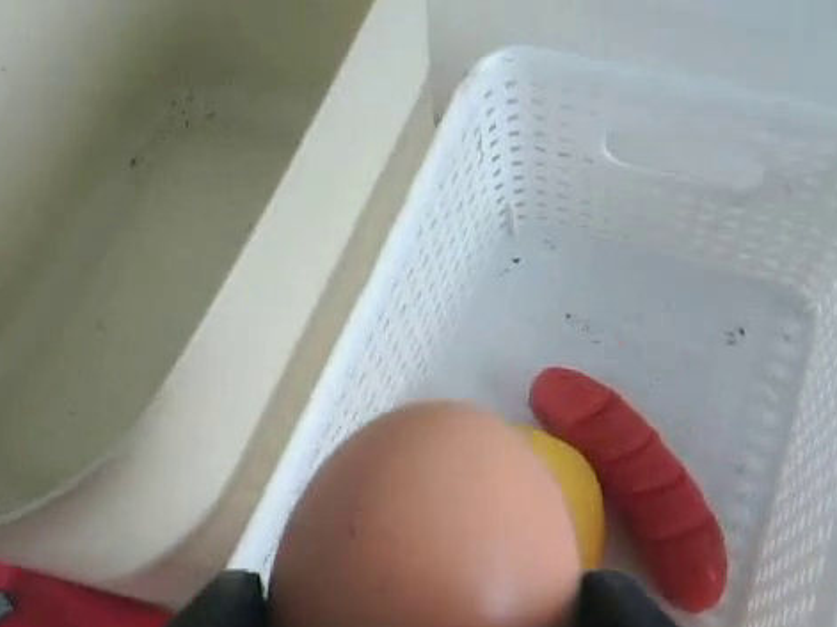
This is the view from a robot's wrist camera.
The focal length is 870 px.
1. Which side of the photo is the red sausage not on, left or right?
Left
2. Because of the yellow lemon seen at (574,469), which side of the frame is the risky lane, right or left?
Right
